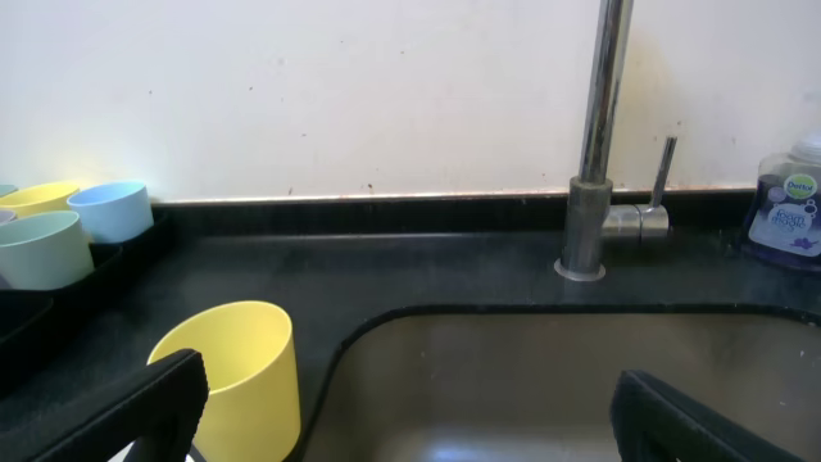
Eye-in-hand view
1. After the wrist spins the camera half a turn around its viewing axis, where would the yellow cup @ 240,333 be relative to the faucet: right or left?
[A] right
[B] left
[A]
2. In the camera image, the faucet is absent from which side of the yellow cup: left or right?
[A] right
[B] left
[B]
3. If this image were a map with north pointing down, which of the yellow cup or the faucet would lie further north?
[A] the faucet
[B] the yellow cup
[B]
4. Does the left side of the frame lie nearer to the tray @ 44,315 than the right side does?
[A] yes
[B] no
[A]
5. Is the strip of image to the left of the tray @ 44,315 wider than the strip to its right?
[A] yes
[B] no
[B]
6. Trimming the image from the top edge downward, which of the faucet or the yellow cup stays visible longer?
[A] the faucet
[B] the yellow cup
[B]
